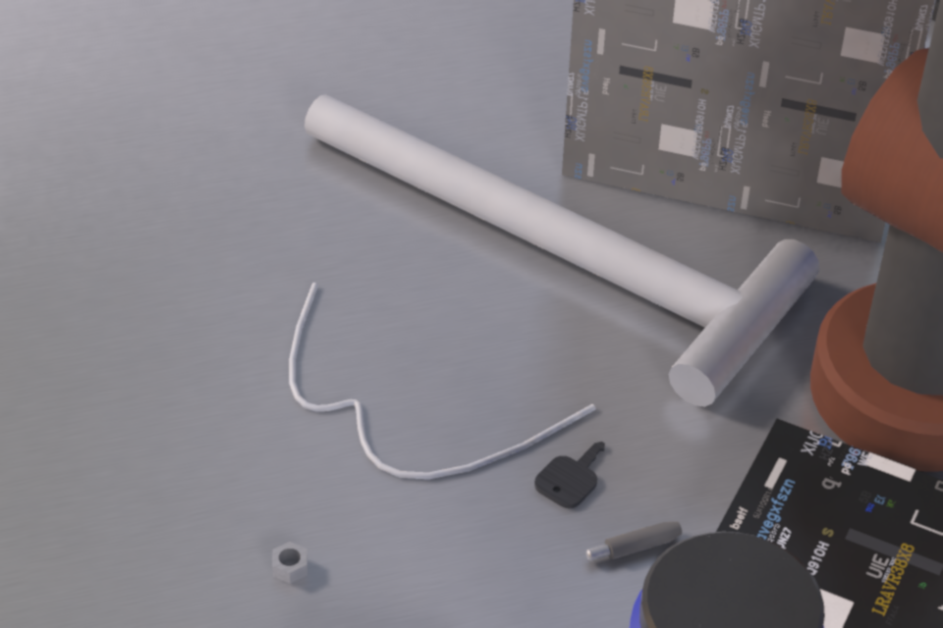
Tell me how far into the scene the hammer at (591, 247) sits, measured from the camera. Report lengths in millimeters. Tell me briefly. I'd say 1104 millimetres.
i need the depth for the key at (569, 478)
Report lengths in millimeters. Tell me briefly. Around 1019 millimetres.
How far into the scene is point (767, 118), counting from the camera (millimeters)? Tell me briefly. Looks like 1104 millimetres.
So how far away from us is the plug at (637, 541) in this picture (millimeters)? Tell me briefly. Around 986 millimetres.
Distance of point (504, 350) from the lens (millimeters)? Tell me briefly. Approximately 1081 millimetres.
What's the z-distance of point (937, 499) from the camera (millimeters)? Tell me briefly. The depth is 987 millimetres.
